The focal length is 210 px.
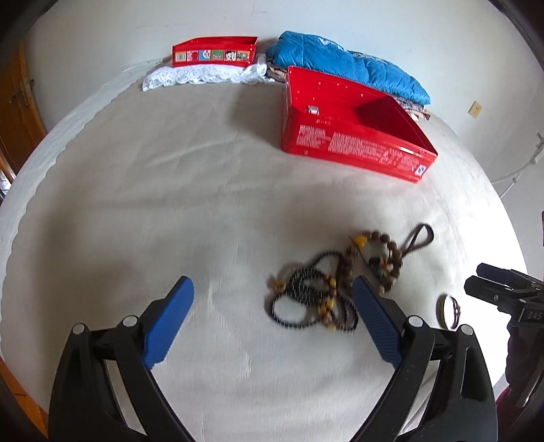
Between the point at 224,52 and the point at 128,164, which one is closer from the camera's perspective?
the point at 128,164

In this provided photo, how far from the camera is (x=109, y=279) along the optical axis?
146 mm

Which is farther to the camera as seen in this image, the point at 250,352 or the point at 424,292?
the point at 424,292

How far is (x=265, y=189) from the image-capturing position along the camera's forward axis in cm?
22.8

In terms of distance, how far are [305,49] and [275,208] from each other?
0.45m

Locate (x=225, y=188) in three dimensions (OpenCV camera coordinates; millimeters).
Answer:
(-52, -38, 221)

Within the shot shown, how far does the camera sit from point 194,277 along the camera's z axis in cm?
16.5

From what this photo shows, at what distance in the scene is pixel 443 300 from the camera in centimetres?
18.1

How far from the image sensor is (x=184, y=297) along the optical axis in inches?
3.82

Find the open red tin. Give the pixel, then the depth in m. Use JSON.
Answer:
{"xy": [357, 143], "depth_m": 0.246}

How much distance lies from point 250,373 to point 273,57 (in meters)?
0.59

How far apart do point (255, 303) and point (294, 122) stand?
204mm

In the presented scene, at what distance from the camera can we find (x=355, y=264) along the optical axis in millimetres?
194

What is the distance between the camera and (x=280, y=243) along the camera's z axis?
0.641 feet

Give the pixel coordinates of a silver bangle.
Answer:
(448, 311)

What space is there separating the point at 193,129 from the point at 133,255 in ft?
0.67

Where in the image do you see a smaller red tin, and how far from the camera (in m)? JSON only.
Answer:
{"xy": [214, 51], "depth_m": 0.383}

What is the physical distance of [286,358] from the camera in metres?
0.14

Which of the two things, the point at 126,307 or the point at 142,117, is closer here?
the point at 126,307

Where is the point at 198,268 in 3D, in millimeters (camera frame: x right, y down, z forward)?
(-64, 38, 170)
